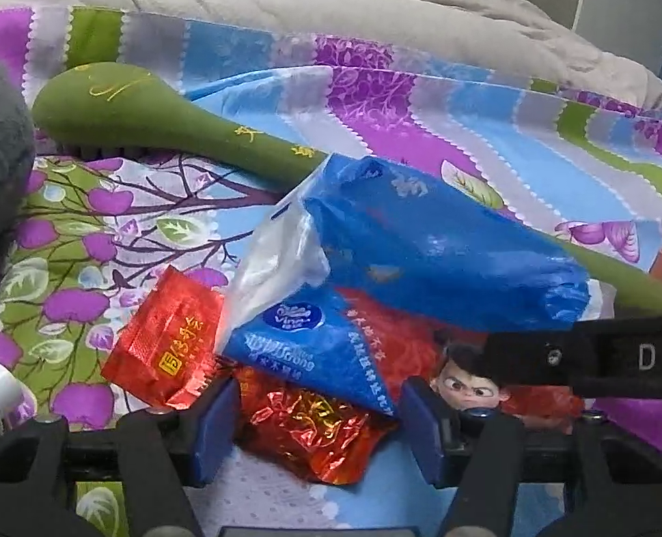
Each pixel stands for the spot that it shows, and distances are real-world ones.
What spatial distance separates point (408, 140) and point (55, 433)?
1.096 ft

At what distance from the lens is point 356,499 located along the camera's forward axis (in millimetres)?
141

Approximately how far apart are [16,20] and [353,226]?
36.6 centimetres

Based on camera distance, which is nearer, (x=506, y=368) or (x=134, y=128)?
(x=506, y=368)

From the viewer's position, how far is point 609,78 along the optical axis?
0.670 m

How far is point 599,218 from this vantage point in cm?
33.3

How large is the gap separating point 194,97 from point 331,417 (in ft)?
1.020

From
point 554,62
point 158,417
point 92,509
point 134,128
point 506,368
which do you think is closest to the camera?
point 158,417

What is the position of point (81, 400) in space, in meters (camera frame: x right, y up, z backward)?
(-0.084, -0.045, -0.154)

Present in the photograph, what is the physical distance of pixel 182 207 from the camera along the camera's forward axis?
0.867 feet

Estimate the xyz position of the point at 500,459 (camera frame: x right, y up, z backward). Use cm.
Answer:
(2.9, -3.3, -8.1)

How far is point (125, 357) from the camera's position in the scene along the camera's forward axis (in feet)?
0.532

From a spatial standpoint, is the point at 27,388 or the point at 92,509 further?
the point at 27,388

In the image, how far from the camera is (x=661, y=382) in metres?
0.105

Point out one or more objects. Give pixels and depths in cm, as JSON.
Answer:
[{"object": "bed", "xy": [460, 114], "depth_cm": 44.5}, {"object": "crinkled red foil packet", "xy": [316, 432], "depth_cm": 14.5}, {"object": "red cartoon-printed bag", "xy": [466, 381], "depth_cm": 16.0}, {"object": "blue tissue pack", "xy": [419, 251], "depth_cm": 17.5}]

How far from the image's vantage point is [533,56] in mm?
541

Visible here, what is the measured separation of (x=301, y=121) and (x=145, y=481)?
1.113 feet

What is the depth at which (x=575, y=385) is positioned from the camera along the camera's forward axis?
0.121 m
